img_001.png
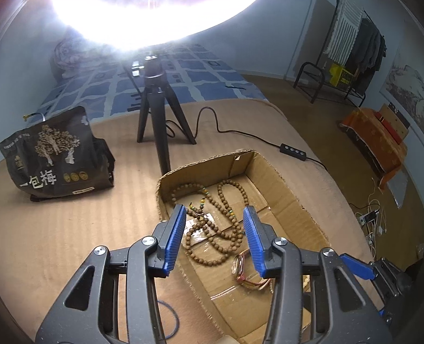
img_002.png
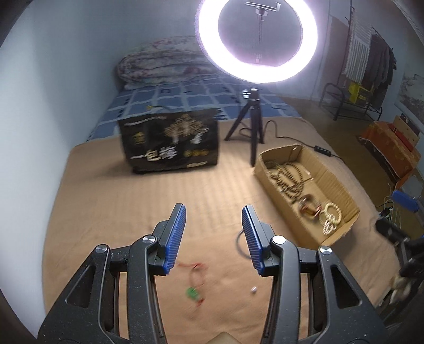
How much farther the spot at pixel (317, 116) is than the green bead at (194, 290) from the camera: 125.2 cm.
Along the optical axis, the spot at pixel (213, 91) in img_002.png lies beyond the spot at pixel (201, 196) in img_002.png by 48.8 cm.
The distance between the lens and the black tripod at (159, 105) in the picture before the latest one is 20.6 cm.
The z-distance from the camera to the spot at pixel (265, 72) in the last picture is 30.4 cm.
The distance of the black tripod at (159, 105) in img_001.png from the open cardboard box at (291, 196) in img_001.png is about 23.1 cm.
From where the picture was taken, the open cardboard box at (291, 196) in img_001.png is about 22.7 cm away.
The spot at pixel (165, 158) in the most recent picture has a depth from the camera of 39.3 cm.
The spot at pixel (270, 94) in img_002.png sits 88.9 cm from the camera.
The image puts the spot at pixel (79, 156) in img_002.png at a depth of 42.7 cm.
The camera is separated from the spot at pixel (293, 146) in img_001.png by 39.2 cm.
